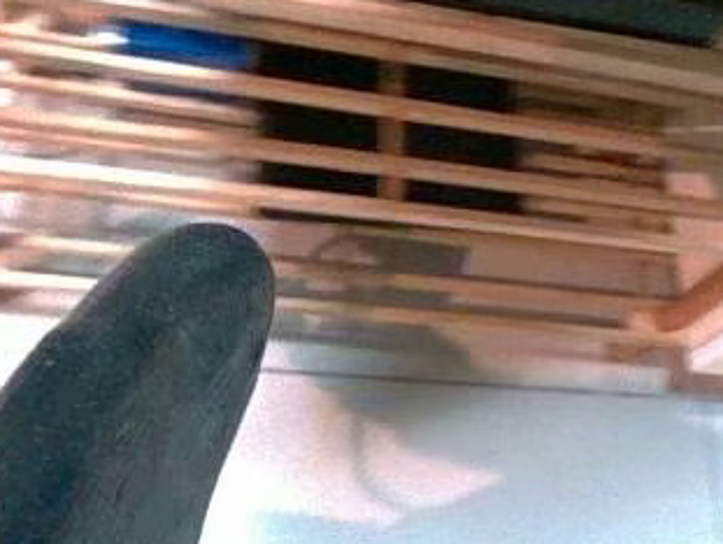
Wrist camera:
Measured from the camera, point (533, 317) is 33 inches away.
Measured from the camera, point (38, 359) is 3 inches away.
Measured from the camera, point (519, 47) is 16 inches away.
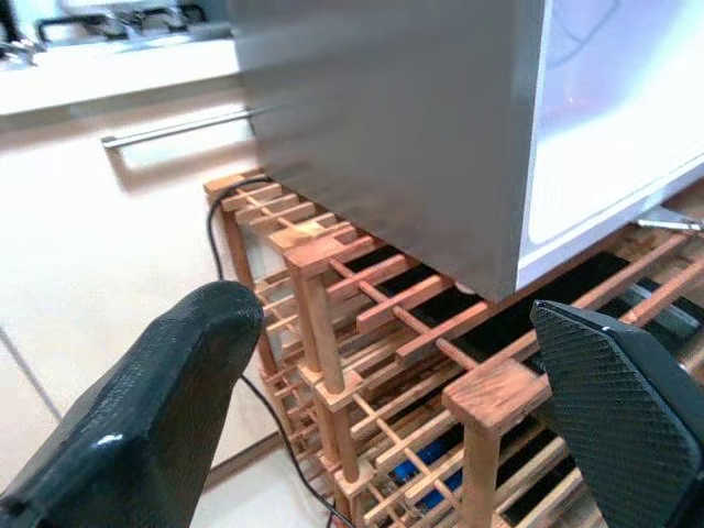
Measured from the camera, point (242, 48) is 20 inches away.
Measured from the camera, point (631, 361) is 3 inches away.
Measured from the camera, point (491, 502) is 13 inches away.
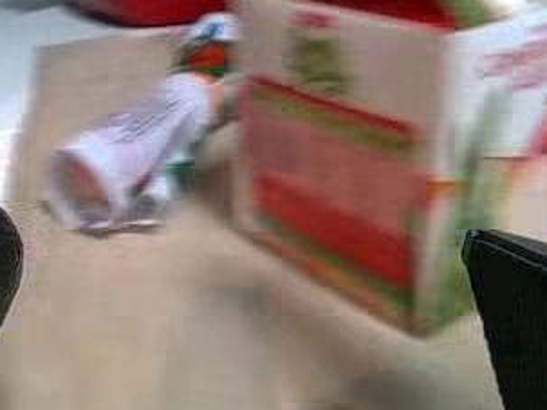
Measured from the camera, the small crumpled wrapper at (129, 152) is 9 inches away.
Measured from the camera, point (305, 165) is 7 inches away.
Measured from the camera, point (426, 280) is 7 inches away.
